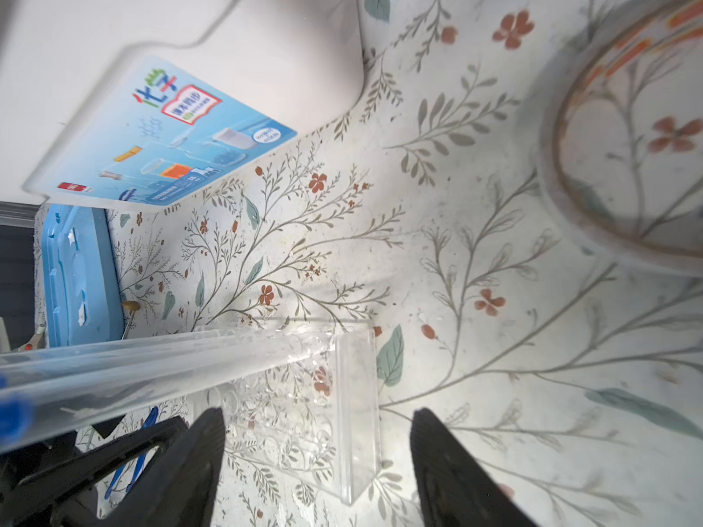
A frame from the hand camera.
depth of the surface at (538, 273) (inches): 6
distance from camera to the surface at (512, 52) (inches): 6
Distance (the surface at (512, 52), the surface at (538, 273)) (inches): 4
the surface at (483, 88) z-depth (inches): 6
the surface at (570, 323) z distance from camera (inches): 5
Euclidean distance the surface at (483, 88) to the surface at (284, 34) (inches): 4
